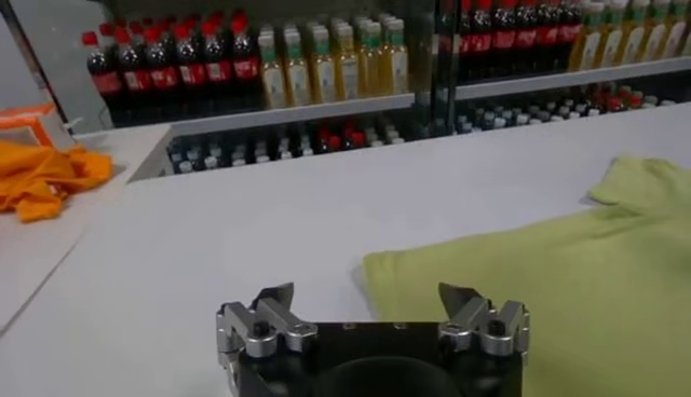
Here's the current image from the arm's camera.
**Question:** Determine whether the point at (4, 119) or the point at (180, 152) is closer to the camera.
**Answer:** the point at (4, 119)

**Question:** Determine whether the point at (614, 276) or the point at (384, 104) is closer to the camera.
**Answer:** the point at (614, 276)

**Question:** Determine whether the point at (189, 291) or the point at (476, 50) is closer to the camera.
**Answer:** the point at (189, 291)

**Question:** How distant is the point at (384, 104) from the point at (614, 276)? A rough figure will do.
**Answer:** 0.82m

